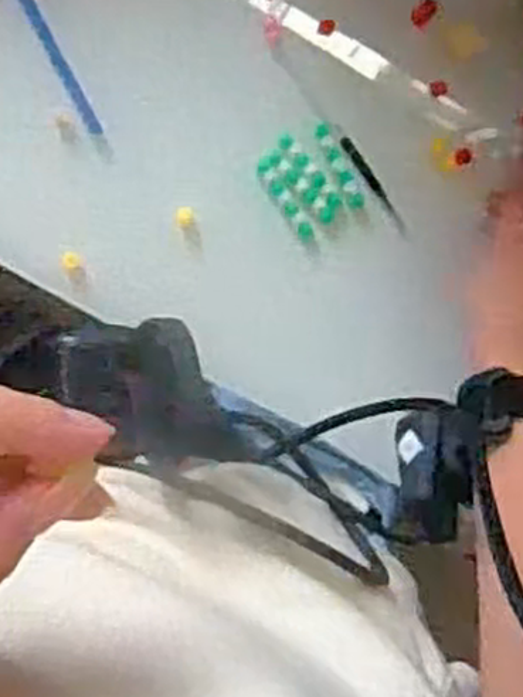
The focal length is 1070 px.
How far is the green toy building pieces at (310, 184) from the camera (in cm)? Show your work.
Edges: (278, 136), (335, 228)
Actual span ≈ 5.8 cm
Span in the image = √((335 − 278)² + (228 − 136)²) = 108 px
Depth = focal length × actual span / span in the image = 1070 × 5.8 / 108 = 57.5 cm
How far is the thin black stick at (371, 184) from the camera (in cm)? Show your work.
Edges: (341, 136), (404, 230)
Actual span ≈ 6.1 cm
Span in the image = √((404 − 341)² + (230 − 136)²) = 113 px
Depth = focal length × actual span / span in the image = 1070 × 6.1 / 113 = 57.8 cm
